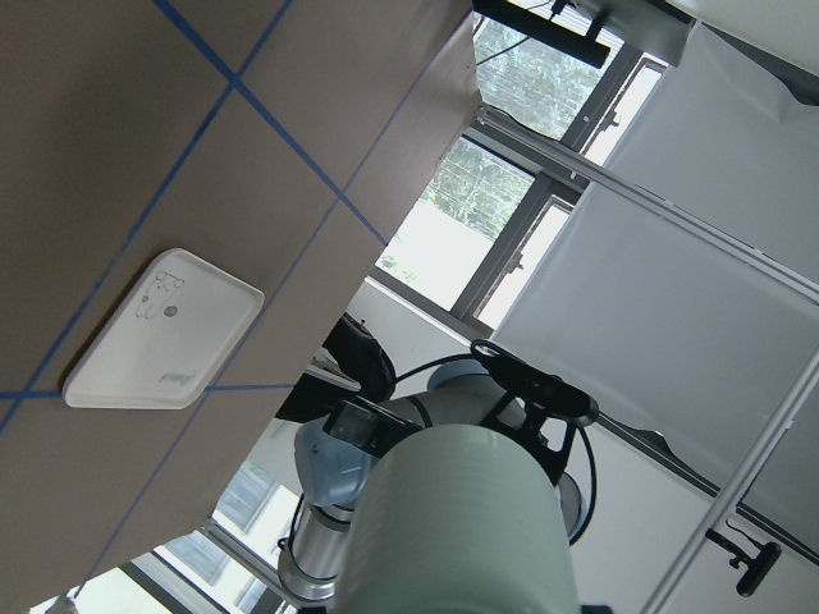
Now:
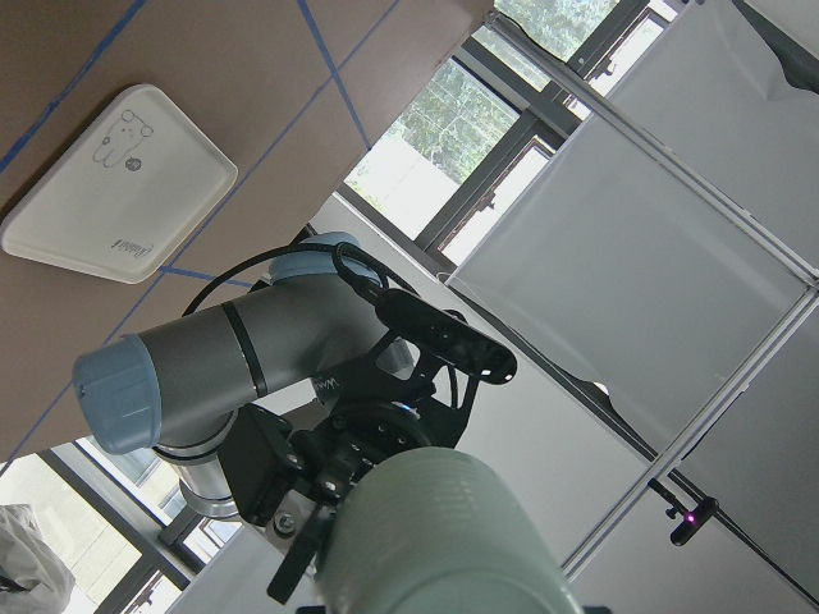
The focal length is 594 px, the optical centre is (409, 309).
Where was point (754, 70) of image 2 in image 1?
[758, 100]
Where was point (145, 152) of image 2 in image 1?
[179, 300]
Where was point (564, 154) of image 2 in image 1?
[580, 213]
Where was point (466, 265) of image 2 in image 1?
[502, 328]
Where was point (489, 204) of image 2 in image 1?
[517, 265]
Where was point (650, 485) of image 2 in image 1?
[708, 536]
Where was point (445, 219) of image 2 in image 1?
[477, 286]
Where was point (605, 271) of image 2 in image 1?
[643, 316]
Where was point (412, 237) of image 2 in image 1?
[447, 307]
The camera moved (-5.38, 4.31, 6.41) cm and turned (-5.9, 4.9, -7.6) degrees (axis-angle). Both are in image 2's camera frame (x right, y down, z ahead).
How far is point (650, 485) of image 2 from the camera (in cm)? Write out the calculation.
In image 1: (708, 536)
Lens distortion: small
With the camera's turn undone = (708, 536) rotated by (5.9, -4.9, 7.6) degrees = (612, 493)
Disparity in x = 612 − 650 = -38 px
Pixels from centre = 612 − 409 = 203 px
Depth = (focal length × move right − pixels from centre × move ahead) / disparity = (594 × (-5.38) − 203 × 6.41) / (-38) = (-3195.72 − 1301.23) / (-38) = -4496.95 / (-38) = 118.3 cm
